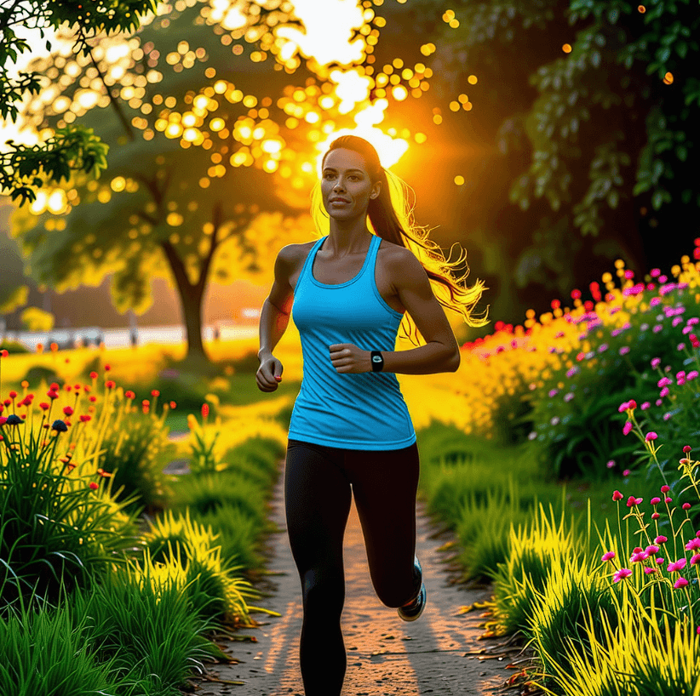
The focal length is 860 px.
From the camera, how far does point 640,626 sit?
290cm

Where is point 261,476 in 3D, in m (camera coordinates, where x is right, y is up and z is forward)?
(-0.93, -1.35, 9.08)

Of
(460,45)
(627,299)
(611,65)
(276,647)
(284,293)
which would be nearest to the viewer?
(284,293)

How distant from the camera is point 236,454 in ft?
32.4

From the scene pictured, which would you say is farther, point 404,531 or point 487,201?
point 487,201

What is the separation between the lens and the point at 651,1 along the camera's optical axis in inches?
429

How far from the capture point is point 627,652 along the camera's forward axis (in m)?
2.86

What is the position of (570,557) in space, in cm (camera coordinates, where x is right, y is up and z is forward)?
(113, -108, 443)

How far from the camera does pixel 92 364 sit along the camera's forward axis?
2450 centimetres

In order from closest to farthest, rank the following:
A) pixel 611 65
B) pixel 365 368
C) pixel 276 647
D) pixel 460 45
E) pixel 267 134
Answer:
pixel 365 368, pixel 276 647, pixel 611 65, pixel 460 45, pixel 267 134

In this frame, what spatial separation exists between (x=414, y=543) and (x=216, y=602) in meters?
1.67

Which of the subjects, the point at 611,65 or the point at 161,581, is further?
the point at 611,65

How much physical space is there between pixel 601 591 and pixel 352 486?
1.20 m

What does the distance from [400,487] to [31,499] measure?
210 centimetres

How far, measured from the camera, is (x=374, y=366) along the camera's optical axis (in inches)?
131

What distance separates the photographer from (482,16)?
14852 millimetres

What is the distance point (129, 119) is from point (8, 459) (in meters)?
24.0

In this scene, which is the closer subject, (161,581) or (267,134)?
(161,581)

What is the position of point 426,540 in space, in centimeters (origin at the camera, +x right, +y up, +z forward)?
(63, -159, 715)

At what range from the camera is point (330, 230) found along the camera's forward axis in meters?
3.69

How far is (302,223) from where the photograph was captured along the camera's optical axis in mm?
30750

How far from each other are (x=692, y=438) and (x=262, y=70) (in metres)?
23.3

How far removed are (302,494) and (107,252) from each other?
1126 inches
